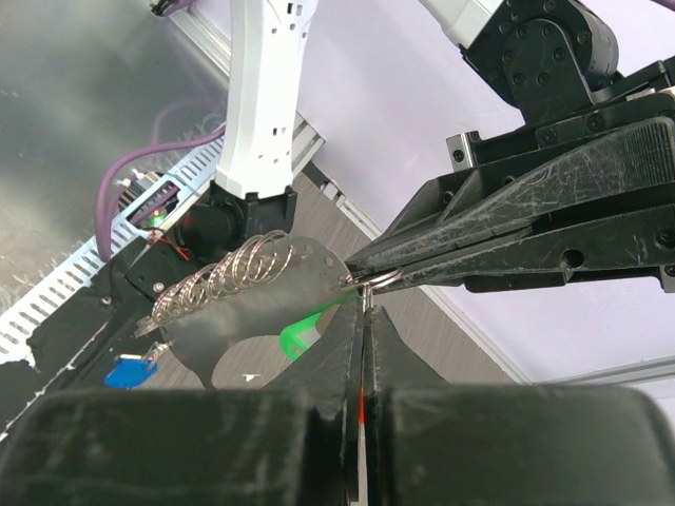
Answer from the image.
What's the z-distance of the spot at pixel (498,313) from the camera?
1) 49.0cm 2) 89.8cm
2) 89.8cm
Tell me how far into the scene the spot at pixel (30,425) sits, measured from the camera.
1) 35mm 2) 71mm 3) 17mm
1) 35mm
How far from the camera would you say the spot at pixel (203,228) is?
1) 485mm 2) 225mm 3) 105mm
1) 485mm
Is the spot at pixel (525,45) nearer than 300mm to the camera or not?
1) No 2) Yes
2) Yes
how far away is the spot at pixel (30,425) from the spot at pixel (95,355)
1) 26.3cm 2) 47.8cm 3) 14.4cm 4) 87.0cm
2) 47.8cm
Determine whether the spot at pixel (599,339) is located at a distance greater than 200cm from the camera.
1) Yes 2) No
2) No
